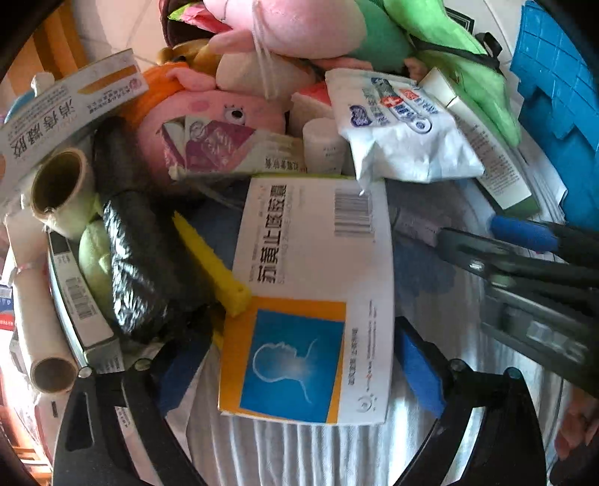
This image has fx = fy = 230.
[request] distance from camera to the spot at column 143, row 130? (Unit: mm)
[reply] 117 millimeters
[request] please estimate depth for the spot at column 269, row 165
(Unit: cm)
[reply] 13.5 centimeters
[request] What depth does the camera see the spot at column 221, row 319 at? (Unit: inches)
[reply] 4.1 inches
